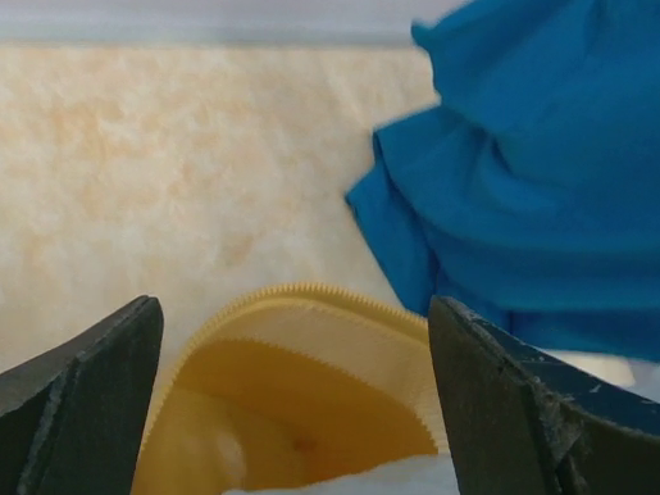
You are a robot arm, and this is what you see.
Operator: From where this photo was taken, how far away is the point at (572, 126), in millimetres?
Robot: 462 mm.
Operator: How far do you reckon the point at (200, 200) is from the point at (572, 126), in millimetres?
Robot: 359 mm.
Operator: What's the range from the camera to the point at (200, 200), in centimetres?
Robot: 58.0 cm.
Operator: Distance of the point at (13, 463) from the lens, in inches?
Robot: 2.6 in.
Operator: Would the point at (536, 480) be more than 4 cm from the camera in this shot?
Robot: Yep.
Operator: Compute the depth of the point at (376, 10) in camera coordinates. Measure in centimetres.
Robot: 76.1 cm.
